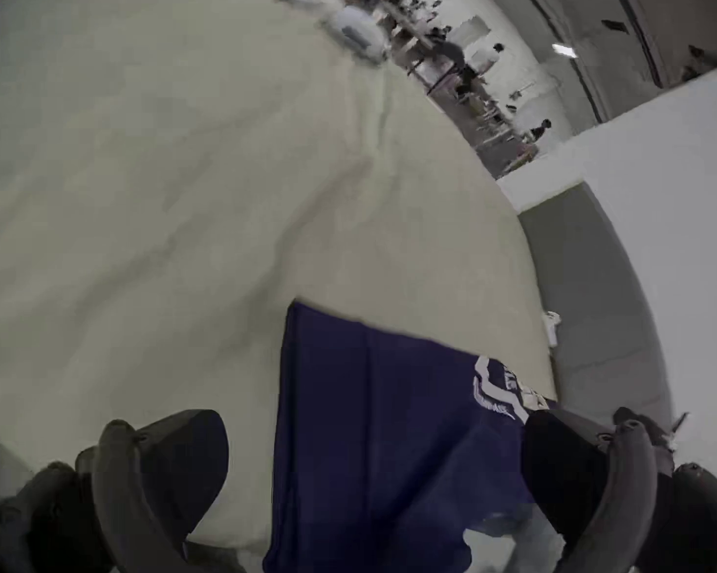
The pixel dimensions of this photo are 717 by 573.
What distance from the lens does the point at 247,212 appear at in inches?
7.25

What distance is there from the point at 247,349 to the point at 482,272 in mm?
429

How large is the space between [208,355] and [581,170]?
5.341ft

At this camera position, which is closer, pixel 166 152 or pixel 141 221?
pixel 141 221

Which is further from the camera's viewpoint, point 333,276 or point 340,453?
point 333,276

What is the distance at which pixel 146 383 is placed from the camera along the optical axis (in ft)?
0.356

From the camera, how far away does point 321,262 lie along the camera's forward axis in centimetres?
21.9

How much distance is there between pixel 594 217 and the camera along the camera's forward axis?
81.4 cm

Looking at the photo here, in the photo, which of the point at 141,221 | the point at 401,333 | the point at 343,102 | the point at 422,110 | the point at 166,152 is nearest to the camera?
the point at 141,221

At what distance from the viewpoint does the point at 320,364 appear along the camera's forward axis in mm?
182

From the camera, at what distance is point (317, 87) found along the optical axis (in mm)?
309

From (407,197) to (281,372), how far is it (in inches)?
11.09

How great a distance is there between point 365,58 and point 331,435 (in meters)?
0.712

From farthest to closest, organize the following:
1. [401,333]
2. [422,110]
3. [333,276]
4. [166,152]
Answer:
[422,110] → [401,333] → [333,276] → [166,152]

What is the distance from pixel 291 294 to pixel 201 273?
6.4cm

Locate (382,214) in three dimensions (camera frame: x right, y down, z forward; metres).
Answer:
(0.026, -0.081, 0.300)

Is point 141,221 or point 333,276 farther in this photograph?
point 333,276

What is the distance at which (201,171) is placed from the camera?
16.7cm

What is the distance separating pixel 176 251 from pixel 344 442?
0.161 meters

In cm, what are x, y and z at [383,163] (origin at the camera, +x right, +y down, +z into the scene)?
(3.1, -16.3, 34.4)

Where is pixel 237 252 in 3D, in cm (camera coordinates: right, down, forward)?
(-7.9, -2.2, 17.0)

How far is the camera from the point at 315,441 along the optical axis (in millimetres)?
156

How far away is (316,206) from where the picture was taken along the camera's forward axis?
234 millimetres
